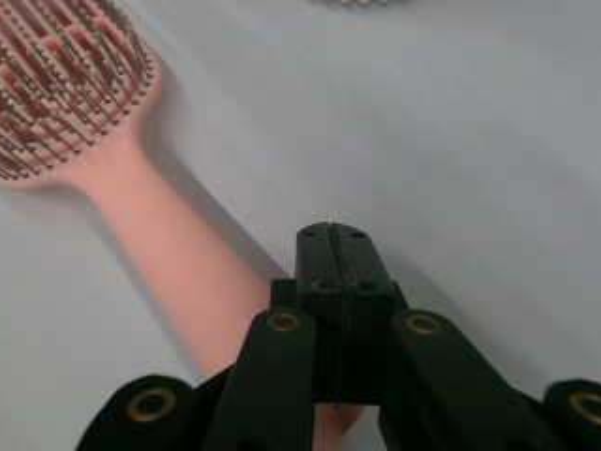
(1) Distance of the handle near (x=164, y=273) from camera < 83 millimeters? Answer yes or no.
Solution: No.
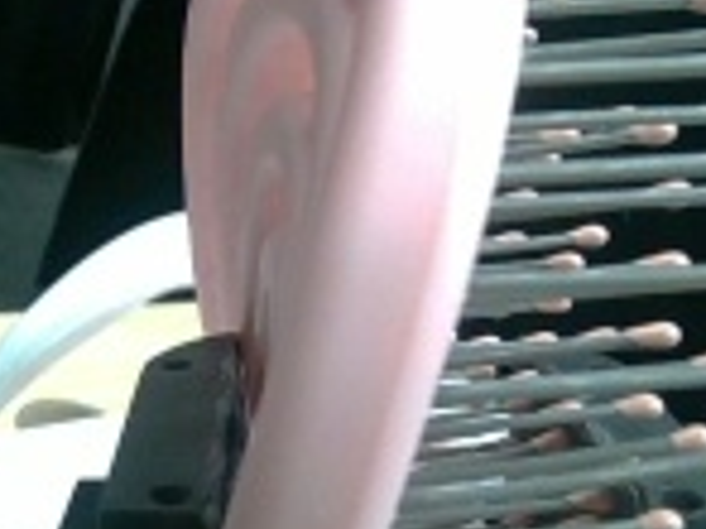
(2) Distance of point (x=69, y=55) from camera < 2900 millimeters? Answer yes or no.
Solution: Yes.
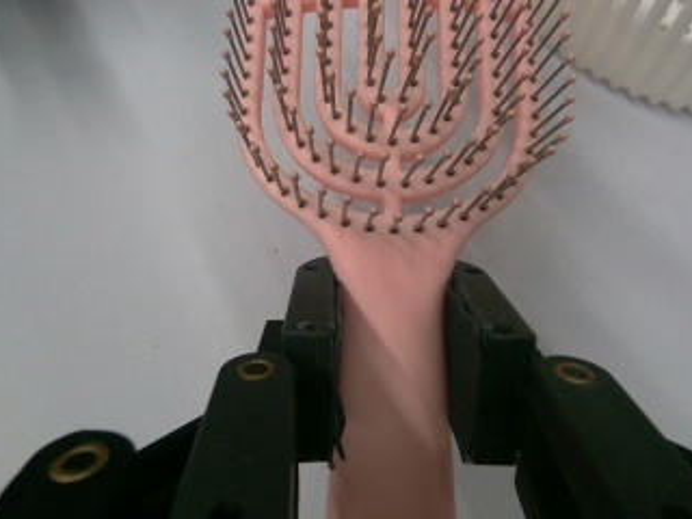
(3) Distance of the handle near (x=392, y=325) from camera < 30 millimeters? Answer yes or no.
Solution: No.
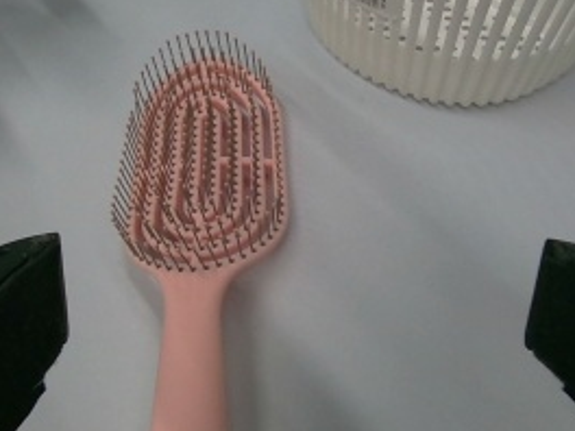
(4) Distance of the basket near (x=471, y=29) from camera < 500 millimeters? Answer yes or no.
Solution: Yes.
